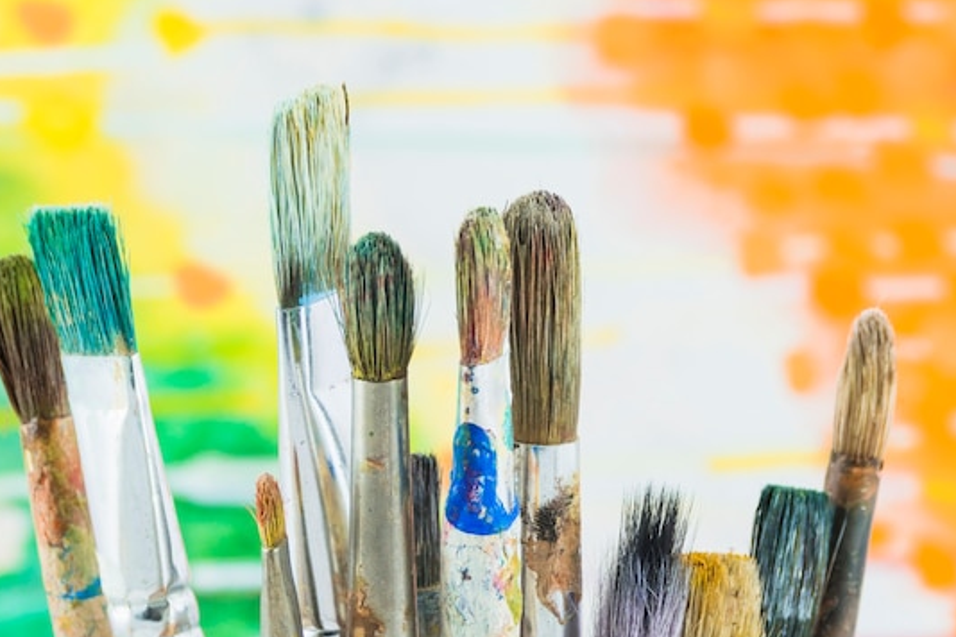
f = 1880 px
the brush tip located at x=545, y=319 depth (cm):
25
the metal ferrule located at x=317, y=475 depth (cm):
26
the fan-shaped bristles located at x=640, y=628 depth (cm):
25
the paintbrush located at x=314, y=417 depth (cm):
26
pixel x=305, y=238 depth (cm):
25
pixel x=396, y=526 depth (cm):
24
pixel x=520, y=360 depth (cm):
25
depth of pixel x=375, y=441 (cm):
24
